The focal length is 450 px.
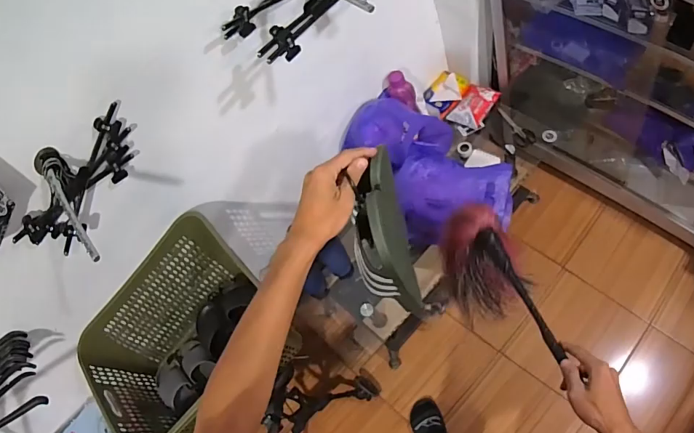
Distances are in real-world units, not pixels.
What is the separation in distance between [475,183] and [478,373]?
0.730 metres

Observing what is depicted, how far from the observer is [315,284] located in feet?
4.630

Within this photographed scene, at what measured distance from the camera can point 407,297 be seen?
0.640 metres

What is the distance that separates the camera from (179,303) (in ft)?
4.202

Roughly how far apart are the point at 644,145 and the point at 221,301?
1353 mm

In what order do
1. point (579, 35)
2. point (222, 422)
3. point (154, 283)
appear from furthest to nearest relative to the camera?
point (579, 35)
point (154, 283)
point (222, 422)

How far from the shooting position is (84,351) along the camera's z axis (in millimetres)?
1035

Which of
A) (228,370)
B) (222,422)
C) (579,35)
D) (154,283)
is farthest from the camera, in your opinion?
(579,35)

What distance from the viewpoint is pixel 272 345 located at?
0.476 m

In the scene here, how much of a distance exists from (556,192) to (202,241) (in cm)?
131.8

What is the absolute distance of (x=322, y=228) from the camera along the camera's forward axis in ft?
1.774

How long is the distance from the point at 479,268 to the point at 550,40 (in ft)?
4.379

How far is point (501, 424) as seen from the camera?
1.363m

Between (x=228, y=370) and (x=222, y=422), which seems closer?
(x=222, y=422)

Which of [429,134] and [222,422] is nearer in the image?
[222,422]

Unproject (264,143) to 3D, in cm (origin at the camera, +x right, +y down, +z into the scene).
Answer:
(-23.4, -20.1, 123.2)

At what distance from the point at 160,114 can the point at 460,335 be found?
120.6 cm

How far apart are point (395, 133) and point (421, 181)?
0.565 feet

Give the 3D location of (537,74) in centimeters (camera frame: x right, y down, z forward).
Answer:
(76.4, -59.0, 164.6)

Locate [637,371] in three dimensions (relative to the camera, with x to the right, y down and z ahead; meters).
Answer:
(0.974, 0.551, 1.233)

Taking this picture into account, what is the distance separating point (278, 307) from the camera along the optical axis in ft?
1.607

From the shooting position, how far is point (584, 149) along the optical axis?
5.251ft
